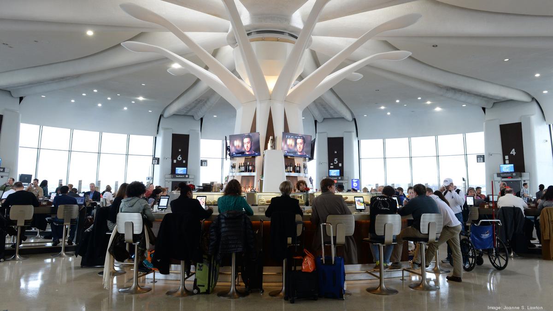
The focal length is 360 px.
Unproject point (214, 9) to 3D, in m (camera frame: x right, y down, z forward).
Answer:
(-1.77, -4.17, 10.22)

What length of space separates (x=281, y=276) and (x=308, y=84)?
7.64m

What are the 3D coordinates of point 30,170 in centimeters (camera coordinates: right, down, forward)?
(-1352, 84, 1969)

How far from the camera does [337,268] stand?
4.64 m

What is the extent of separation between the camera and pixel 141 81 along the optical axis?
16.8 metres

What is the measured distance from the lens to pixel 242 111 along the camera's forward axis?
12523mm

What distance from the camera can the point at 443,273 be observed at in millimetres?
6035

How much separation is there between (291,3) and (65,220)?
7990 millimetres

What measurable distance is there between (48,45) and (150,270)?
10.5 metres

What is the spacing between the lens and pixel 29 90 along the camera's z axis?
16.4 m

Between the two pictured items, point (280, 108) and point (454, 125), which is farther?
point (454, 125)

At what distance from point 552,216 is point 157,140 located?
21.2m

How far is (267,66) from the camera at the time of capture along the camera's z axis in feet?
39.9

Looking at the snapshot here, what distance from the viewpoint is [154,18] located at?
9.13m

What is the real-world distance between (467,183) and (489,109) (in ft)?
16.4

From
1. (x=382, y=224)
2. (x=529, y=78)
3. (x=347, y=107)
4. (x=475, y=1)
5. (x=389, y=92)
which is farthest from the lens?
(x=347, y=107)

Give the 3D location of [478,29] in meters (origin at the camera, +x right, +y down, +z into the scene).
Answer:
(5.97, -3.74, 10.61)

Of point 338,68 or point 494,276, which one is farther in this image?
point 338,68

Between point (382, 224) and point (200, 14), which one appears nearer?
point (382, 224)

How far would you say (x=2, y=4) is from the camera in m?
9.34

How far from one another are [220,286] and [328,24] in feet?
30.4

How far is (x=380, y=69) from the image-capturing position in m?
15.2

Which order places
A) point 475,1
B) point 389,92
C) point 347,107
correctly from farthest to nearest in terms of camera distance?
1. point 347,107
2. point 389,92
3. point 475,1
